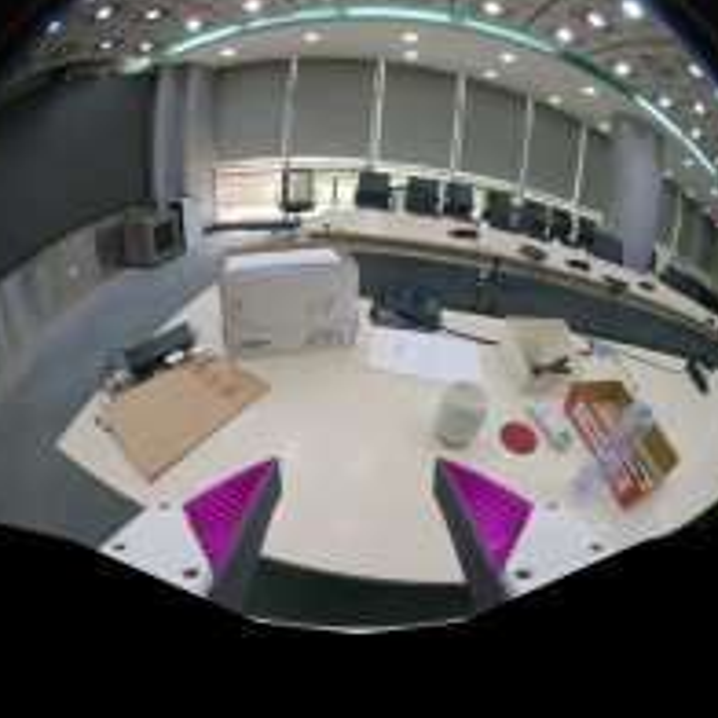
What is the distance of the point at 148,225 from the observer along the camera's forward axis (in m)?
2.869

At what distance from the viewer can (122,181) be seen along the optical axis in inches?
103.01

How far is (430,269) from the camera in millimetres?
2269

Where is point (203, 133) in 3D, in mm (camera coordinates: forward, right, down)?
(3457, -2365, -3341)

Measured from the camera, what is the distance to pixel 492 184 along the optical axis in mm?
4610

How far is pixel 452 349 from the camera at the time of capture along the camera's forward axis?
2.789 feet

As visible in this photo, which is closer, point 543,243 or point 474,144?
point 543,243

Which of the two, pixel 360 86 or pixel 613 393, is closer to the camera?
pixel 613 393

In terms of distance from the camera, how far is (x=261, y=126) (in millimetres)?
3935

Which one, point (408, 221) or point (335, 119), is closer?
point (408, 221)

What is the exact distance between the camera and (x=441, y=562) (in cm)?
38.8

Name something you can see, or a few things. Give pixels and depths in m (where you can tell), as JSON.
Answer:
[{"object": "colourful box", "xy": [606, 434]}, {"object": "small white cup", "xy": [463, 415], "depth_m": 0.530}, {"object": "white table", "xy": [335, 430], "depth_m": 0.597}, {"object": "brown board", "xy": [184, 412], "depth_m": 0.582}, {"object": "clear bottle", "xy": [587, 481]}, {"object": "white box-shaped machine", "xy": [287, 298], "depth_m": 0.685}]

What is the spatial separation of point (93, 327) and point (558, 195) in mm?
7246

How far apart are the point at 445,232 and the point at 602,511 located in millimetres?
2094

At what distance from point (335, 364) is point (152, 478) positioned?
0.484 meters

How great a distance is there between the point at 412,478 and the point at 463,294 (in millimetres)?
2115

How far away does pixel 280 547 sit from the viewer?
15.53 inches

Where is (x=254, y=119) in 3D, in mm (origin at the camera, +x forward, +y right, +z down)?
(3837, -1697, -3817)
